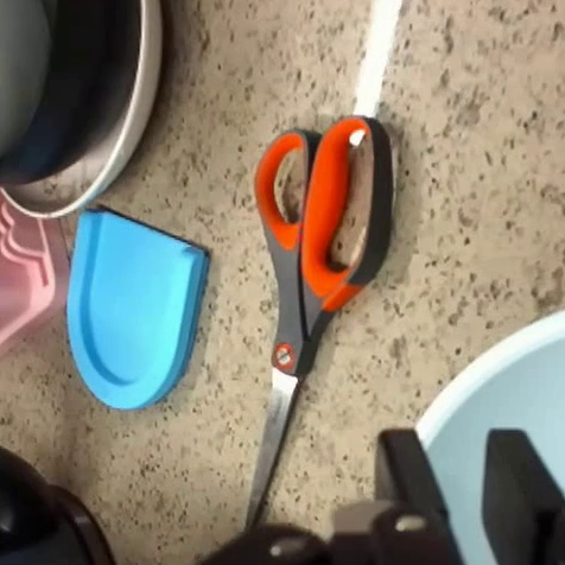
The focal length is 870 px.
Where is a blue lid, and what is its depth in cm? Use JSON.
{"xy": [139, 270], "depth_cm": 48.0}
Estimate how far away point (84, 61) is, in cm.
42.1
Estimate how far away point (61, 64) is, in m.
0.410
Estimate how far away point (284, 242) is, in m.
0.390
